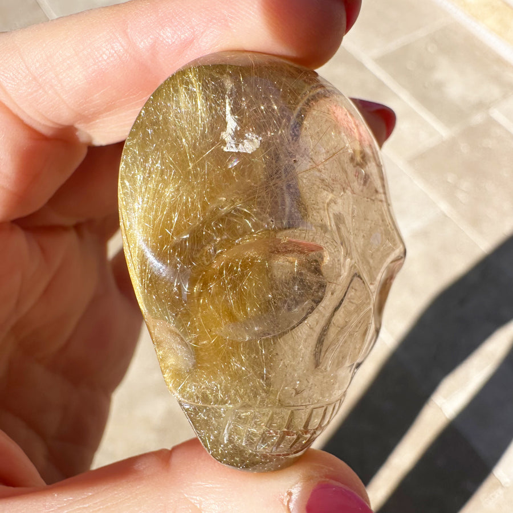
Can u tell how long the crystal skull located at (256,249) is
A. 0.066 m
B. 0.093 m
A
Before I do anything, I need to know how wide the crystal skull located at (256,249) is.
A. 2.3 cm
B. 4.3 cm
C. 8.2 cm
B
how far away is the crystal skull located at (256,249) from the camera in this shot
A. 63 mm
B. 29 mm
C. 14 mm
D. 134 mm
D
